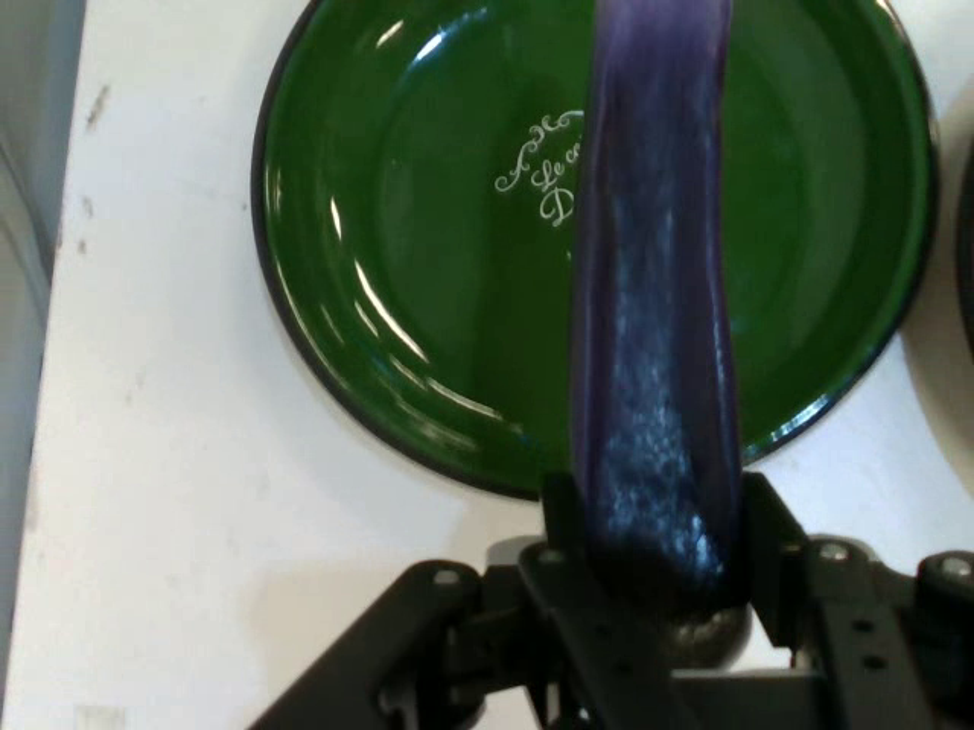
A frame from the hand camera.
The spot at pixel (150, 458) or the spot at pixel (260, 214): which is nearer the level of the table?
the spot at pixel (150, 458)

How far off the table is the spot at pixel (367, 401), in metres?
0.029 metres

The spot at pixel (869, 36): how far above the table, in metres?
0.023 metres

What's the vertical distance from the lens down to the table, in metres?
0.324 metres

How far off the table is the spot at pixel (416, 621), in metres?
0.200 metres

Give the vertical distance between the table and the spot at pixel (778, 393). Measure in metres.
0.019 metres

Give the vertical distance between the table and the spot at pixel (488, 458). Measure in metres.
0.026 metres

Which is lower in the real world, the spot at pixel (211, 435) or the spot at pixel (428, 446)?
the spot at pixel (211, 435)

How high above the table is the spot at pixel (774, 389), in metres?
0.016 metres

